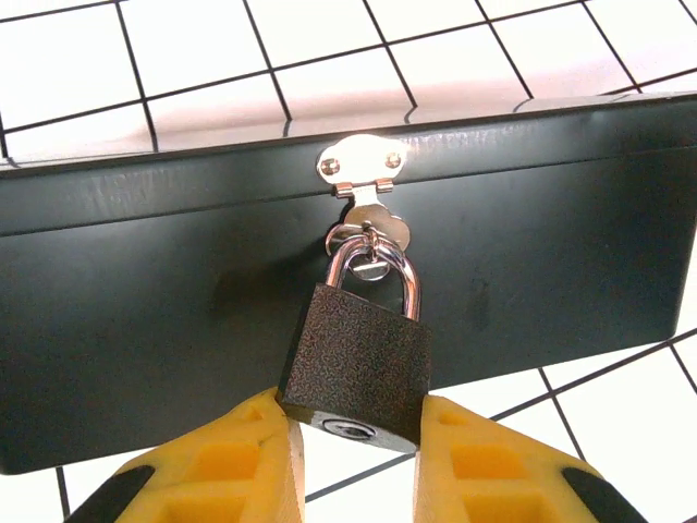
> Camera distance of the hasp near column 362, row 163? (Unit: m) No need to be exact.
About 0.13 m from the camera.
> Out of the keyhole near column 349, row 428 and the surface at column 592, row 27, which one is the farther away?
The surface at column 592, row 27, by depth.
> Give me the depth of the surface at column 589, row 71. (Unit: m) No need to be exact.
The surface at column 589, row 71 sits about 0.37 m away.
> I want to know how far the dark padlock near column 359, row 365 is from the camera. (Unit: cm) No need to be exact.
Its depth is about 9 cm.
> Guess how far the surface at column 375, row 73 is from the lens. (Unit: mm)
It's about 350 mm away.
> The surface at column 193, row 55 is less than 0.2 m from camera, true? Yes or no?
No
